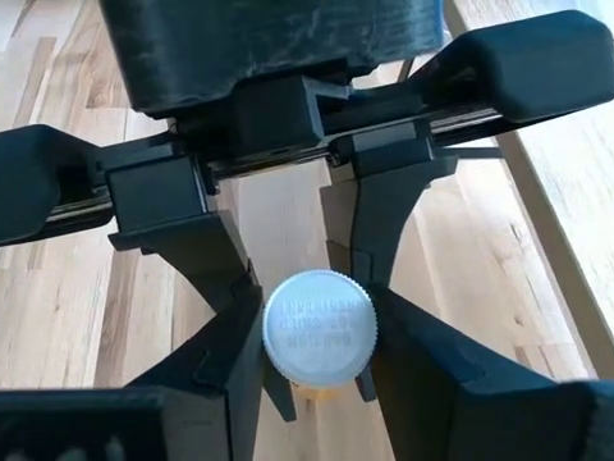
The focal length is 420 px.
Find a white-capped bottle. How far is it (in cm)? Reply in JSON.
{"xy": [317, 324], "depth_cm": 9.2}
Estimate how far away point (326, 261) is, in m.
0.30
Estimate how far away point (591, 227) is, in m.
0.14
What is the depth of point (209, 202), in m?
0.11
